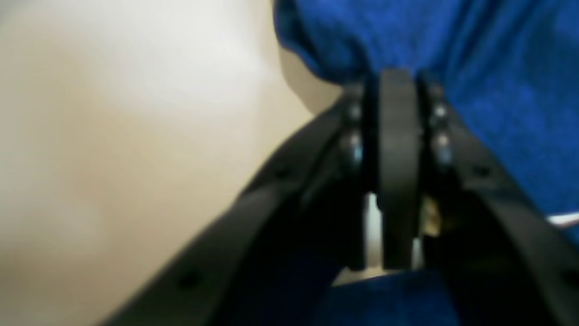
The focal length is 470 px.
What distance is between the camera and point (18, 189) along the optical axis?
0.194 metres

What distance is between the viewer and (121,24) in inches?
7.06

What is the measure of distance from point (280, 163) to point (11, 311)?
14.9cm

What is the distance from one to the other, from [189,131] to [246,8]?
1.85 inches

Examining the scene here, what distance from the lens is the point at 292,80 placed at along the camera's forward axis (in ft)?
0.525

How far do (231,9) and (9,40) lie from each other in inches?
3.45

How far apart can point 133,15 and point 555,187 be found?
15.3cm

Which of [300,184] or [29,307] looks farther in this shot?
[29,307]

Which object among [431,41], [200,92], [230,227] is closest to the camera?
[230,227]

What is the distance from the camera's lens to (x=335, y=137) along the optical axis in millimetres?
98

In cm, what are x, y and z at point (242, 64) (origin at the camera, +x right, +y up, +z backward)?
(-1.5, 3.4, -16.5)

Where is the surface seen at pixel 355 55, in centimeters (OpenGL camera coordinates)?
(1.8, 3.0, -12.7)

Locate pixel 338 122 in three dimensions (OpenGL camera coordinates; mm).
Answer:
(11, 9, -101)

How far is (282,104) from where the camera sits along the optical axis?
161 mm

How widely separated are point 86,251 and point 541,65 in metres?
0.165

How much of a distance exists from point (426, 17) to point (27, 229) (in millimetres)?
160

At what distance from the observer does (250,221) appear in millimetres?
77

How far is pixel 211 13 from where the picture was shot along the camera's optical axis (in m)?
0.168

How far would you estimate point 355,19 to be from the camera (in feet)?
0.417

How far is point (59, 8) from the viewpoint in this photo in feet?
0.614

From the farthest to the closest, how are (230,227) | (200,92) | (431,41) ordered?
(200,92)
(431,41)
(230,227)

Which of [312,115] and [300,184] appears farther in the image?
[312,115]

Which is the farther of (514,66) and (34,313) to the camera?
(34,313)
